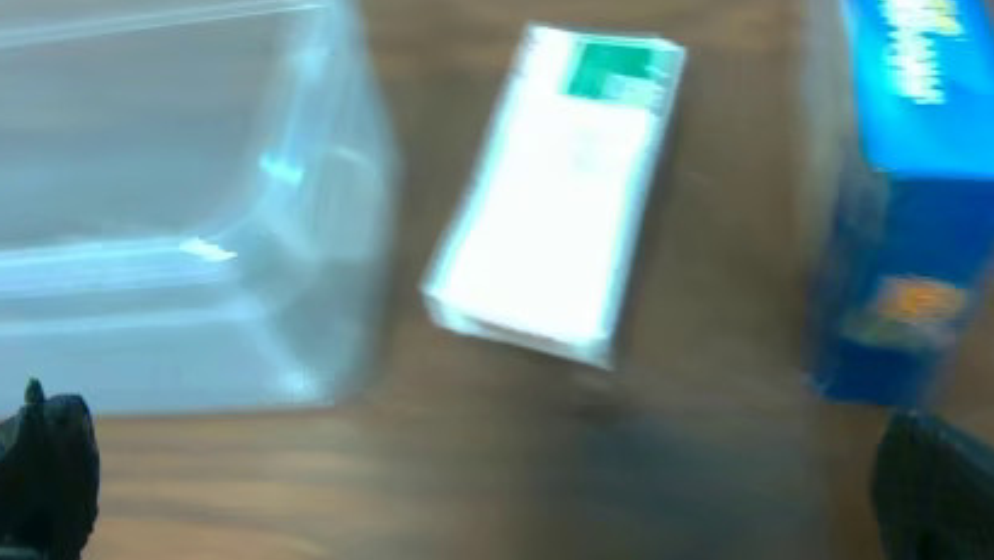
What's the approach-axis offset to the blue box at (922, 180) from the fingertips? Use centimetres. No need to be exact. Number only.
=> 5
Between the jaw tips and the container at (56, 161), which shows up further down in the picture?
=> the jaw tips
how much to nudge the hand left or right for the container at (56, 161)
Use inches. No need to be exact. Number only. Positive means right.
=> -7
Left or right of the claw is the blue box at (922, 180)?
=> right
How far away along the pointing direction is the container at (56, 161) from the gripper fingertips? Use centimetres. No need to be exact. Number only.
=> 23
